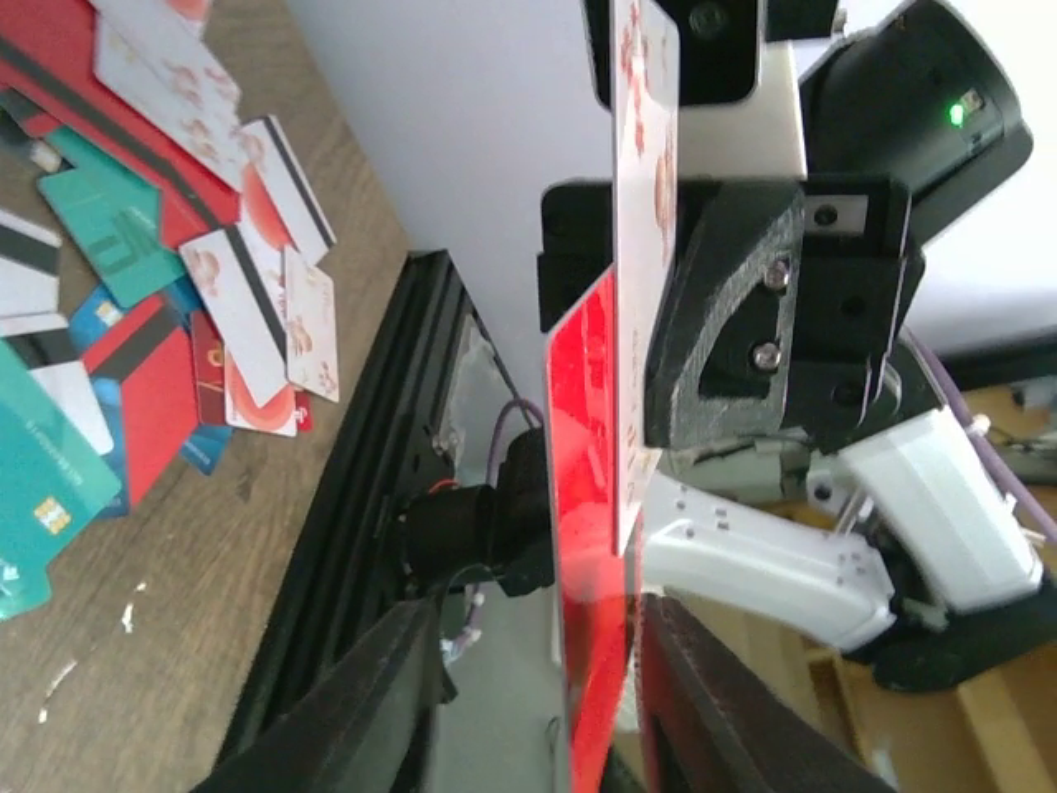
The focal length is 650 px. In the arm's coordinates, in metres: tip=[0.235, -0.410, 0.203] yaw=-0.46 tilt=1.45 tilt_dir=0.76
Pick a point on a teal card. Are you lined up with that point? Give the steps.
Teal card: pixel (104, 205)
Going straight down, the gripper lands at: (539, 638)
Error right in the picture ≈ -0.021 m
Error up in the picture ≈ 0.202 m
Picture right, in the arm's axes = (cos(yaw), sin(yaw)) = (cos(-0.46), sin(-0.46)) = (0.896, -0.444)
Picture up, in the arm's axes = (-sin(yaw), cos(yaw)) = (0.444, 0.896)
Move = error right × picture right + error up × picture up = -0.021 × (0.896, -0.444) + 0.202 × (0.444, 0.896) = (0.071, 0.190) m
Goal = tip + move = (0.235, -0.410) + (0.071, 0.190) = (0.306, -0.220) m
Distance to move = √(0.071² + 0.190²) = 0.203 m
Lined up (within 0.02 m)? 0.203 ≥ 0.02, so no
